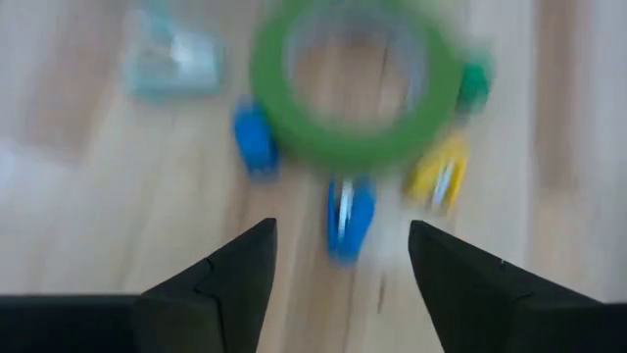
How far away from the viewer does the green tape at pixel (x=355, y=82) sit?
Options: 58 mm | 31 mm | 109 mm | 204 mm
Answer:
204 mm
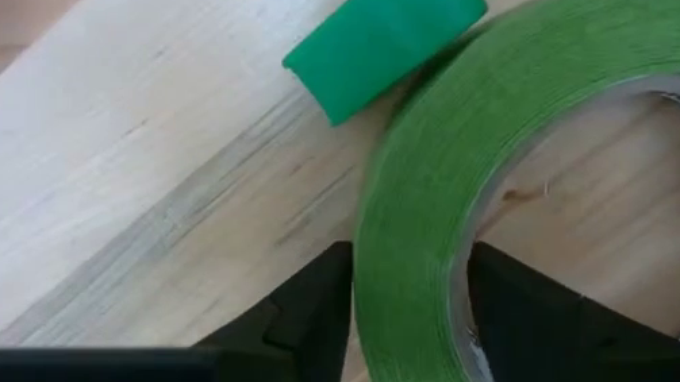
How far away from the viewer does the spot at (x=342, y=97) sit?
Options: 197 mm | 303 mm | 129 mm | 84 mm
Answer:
84 mm
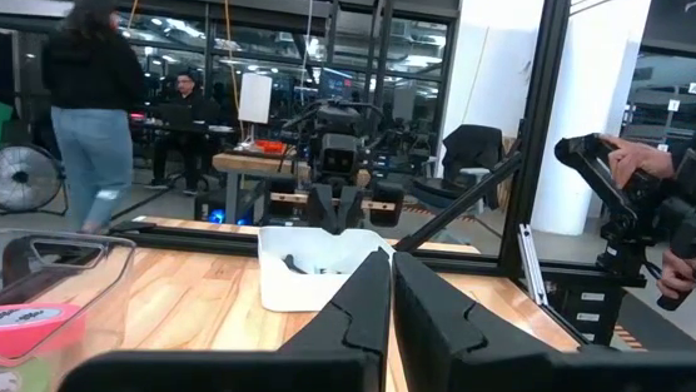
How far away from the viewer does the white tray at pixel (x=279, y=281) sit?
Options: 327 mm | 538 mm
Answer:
538 mm
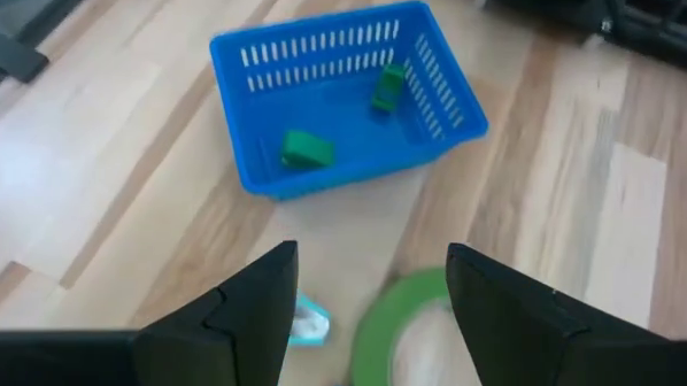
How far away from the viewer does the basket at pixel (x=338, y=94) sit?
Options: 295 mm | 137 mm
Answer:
295 mm
